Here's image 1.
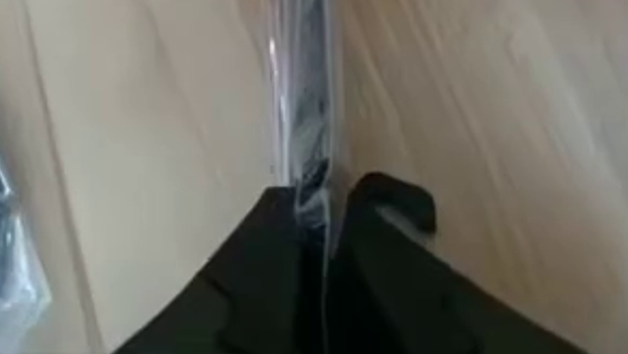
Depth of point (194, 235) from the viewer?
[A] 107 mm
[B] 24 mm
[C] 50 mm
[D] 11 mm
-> [A] 107 mm
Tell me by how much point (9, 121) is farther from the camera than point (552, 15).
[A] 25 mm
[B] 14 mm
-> [A] 25 mm
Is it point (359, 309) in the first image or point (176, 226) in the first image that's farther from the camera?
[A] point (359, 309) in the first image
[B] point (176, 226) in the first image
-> [B] point (176, 226) in the first image
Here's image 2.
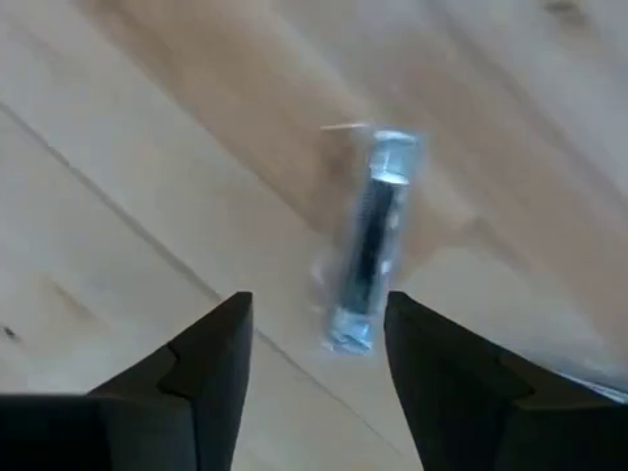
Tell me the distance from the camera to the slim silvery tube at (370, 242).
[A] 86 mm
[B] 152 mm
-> [B] 152 mm
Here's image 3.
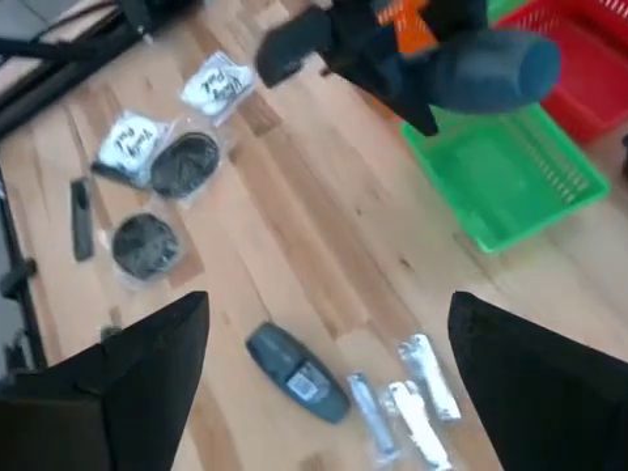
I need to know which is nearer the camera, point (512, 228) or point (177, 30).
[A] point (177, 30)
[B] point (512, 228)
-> [B] point (512, 228)
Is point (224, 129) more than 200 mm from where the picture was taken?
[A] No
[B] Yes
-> [B] Yes
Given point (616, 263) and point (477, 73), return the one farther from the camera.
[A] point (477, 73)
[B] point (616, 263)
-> [B] point (616, 263)
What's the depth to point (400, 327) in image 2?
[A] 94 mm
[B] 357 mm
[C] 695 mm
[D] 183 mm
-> [A] 94 mm
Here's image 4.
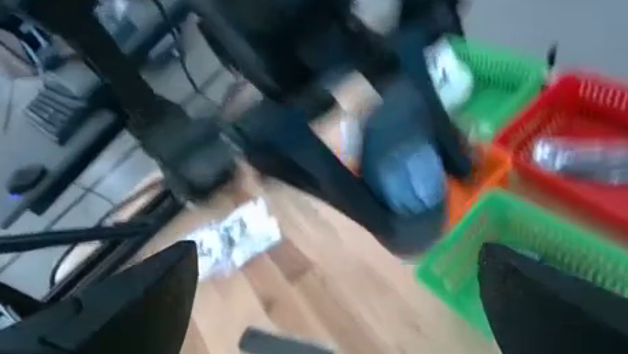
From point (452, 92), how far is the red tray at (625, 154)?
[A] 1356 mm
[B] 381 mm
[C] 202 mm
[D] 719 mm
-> [C] 202 mm
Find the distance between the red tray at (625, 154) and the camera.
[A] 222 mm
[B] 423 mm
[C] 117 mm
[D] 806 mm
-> [B] 423 mm
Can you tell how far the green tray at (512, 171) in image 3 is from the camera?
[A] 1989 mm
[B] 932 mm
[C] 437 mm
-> [C] 437 mm
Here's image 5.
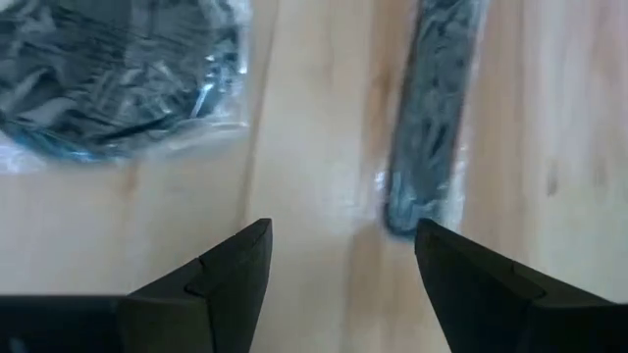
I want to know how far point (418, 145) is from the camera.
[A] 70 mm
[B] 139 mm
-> [B] 139 mm
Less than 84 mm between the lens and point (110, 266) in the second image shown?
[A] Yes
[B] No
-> [B] No
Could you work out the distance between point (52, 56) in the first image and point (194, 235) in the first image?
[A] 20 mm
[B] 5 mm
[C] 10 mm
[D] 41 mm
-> [D] 41 mm
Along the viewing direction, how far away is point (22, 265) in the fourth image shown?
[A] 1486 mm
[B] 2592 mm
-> [B] 2592 mm
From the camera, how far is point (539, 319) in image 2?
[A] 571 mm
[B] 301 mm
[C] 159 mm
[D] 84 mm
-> [C] 159 mm
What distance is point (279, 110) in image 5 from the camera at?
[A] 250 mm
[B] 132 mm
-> [B] 132 mm
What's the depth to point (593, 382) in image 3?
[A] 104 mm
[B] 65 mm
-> [B] 65 mm
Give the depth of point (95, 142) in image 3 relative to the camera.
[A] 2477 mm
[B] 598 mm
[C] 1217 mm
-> [B] 598 mm
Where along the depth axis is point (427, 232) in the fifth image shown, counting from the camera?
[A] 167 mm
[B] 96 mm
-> [B] 96 mm
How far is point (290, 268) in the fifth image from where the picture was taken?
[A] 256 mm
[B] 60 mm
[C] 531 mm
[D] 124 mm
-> [D] 124 mm
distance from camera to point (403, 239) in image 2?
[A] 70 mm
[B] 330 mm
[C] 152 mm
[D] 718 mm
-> [C] 152 mm
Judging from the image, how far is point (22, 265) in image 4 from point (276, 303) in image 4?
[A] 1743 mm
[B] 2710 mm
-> [B] 2710 mm
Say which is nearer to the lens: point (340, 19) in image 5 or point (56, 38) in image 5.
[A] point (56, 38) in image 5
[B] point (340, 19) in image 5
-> [A] point (56, 38) in image 5
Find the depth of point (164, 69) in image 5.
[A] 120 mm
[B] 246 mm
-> [A] 120 mm
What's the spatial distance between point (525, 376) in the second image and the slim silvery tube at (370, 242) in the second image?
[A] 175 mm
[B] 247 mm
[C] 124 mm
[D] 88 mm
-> [D] 88 mm
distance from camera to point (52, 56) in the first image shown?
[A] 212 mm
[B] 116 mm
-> [B] 116 mm
